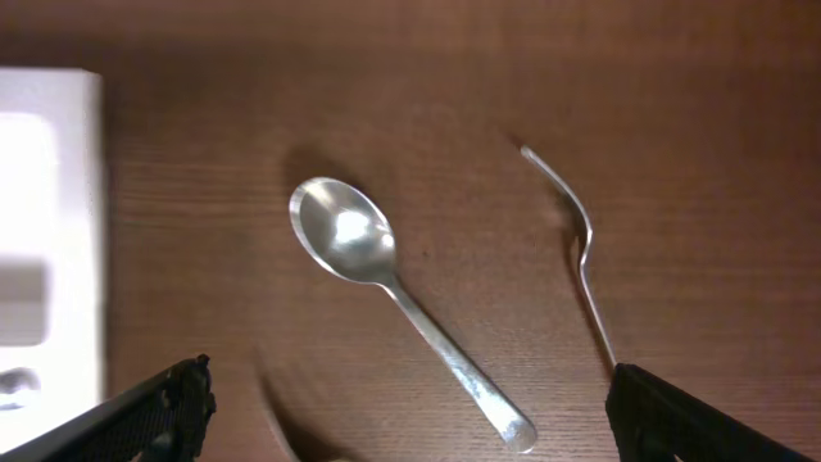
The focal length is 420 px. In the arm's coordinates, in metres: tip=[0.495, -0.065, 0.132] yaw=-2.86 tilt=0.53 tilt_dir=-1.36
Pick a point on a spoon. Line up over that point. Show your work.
Spoon: at (343, 230)
Spot straight below the gripper: (397, 316)
Gap right in the image ≈ -0.030 m
Gap up in the image ≈ 0.047 m
Image right, in the arm's axes = (cos(yaw), sin(yaw)) = (cos(-2.86), sin(-2.86)) = (-0.961, -0.278)
Image up, in the arm's axes = (-sin(yaw), cos(yaw)) = (0.278, -0.961)
Move = gap right × image right + gap up × image up = -0.030 × (-0.961, -0.278) + 0.047 × (0.278, -0.961) = (0.042, -0.037) m
New position = tip + move = (0.495, -0.065) + (0.042, -0.037) = (0.537, -0.102) m
Length of the move = √(0.042² + (-0.037)²) = 0.056 m
Lined up before moving (within 0.02 m)? 0.056 ≥ 0.02, so no
